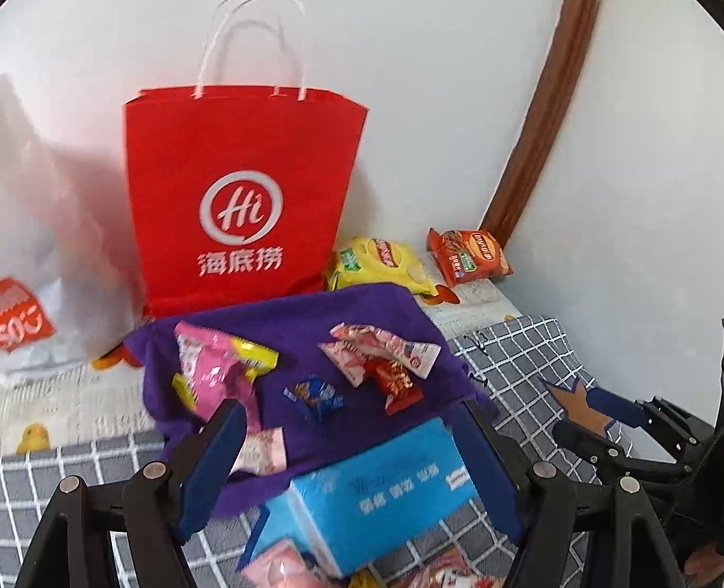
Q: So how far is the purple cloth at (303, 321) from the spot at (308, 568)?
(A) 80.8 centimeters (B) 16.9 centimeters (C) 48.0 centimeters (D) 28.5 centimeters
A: (D)
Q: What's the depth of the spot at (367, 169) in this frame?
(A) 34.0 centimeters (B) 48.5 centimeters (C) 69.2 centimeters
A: (B)
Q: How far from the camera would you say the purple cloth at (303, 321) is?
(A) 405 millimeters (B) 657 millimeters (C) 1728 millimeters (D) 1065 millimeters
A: (A)
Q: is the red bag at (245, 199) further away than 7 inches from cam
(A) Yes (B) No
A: (A)
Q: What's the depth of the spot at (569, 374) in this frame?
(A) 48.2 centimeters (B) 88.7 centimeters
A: (A)
